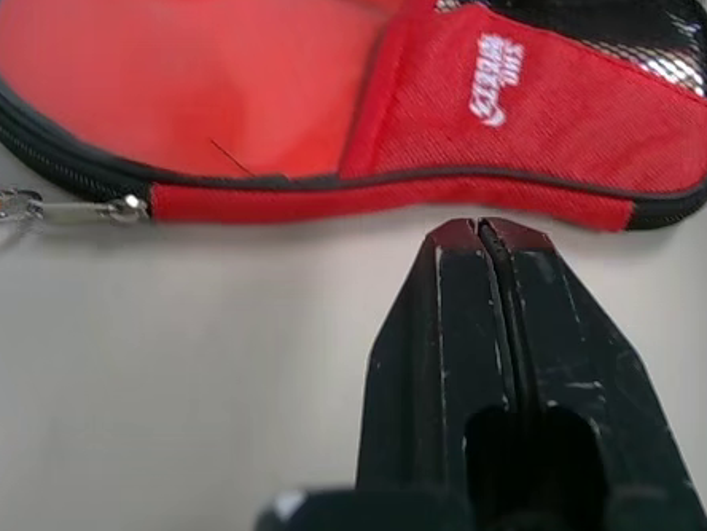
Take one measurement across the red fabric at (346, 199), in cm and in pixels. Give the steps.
Real size ≈ 14.4 cm
Edge pixels: (152, 195), (631, 205)
Size in pixels = √((631 - 152)² + (205 - 195)²) = 479 px
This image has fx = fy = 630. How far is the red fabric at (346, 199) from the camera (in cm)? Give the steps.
Distance = focal length · real size / size in pixels = 630 · 14.4 / 479 = 18.9 cm
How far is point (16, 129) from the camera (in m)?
0.171
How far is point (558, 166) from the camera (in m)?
0.204
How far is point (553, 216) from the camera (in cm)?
20.6
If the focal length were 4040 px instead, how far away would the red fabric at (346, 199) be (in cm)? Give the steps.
Distance = focal length · real size / size in pixels = 4040 · 14.4 / 479 = 121.5 cm
